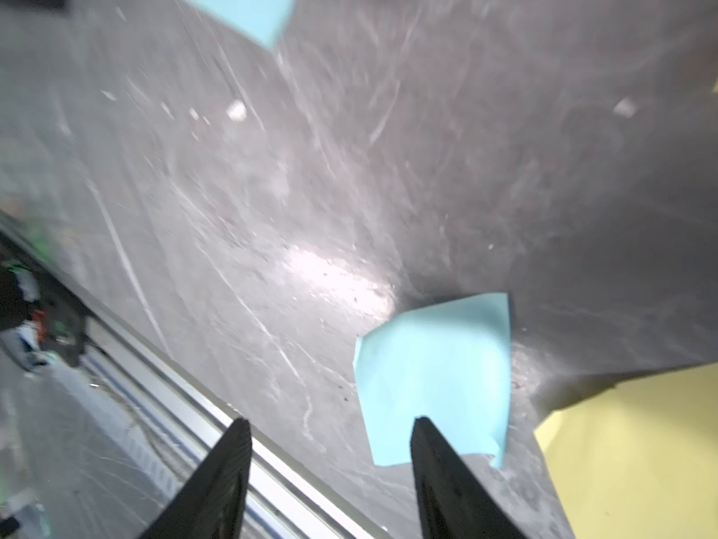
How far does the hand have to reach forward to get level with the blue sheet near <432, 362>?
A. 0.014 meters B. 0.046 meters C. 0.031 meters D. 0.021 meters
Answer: B.
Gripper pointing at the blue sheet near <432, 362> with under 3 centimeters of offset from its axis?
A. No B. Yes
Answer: A.
